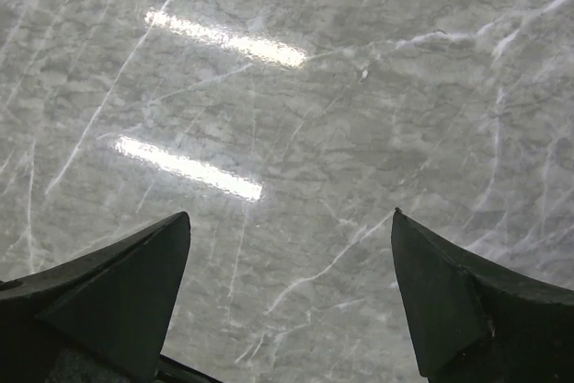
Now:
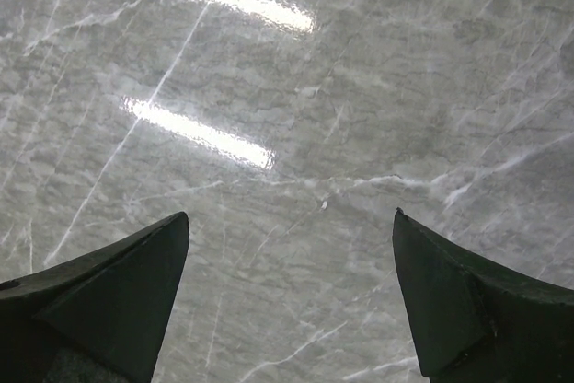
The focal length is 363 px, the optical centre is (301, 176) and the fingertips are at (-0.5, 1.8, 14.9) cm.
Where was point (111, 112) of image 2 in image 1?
[134, 4]
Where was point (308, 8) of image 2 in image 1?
out of view
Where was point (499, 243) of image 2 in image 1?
[554, 92]
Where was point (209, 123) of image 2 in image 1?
[240, 1]
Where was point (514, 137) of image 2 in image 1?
out of view
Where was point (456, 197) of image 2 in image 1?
[505, 46]
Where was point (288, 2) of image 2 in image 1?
out of view
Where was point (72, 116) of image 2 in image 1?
[91, 14]
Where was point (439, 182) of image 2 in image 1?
[485, 33]
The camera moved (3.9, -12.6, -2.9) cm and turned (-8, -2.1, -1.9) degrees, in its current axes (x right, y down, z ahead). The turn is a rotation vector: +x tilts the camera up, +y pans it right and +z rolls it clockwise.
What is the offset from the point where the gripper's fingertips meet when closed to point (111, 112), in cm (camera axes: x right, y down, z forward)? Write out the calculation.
In image 1: (134, 4)
Lens distortion: small
Without the rotation = (134, 4) rotated by (8, 2.1, 1.9) degrees = (144, -65)
Parallax in y = -65 − 112 = -177 px
Pixels from centre = -65 − 176 = -241 px
Depth = (focal length × move down − pixels from centre × move ahead) / parallax = (363 × (-12.6) − (-241) × (-2.9)) / (-177) = (-4573.8 − 698.9) / (-177) = -5272.7 / (-177) = 29.8 cm
Right of the camera ≈ -15.8 cm
Down from the camera ≈ -5.3 cm
Offset = (right, down, depth) − fingertips = (-15.8, -5.3, 29.8) − (-0.5, 1.8, 14.9) = (-15.3, -7.1, 14.9) cm
Between the fingers? no
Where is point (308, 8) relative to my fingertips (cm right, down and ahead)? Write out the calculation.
In image 1: out of view, so can't triangulate
Estimated depth ≈ 23.7 cm
Right of the camera = (x − centre x) × depth / focal length = (308 − 301) × 23.7 / 363 = 0.5 cm
Down from the camera = (y − centre y) × depth / focal length = (8 − 176) × 23.7 / 363 = -11.0 cm
Offset = (right, down, depth) − fingertips = (0.5, -11.0, 23.7) − (-0.5, 1.8, 14.9) = (1.0, -12.8, 8.8) cm
Between the fingers? no
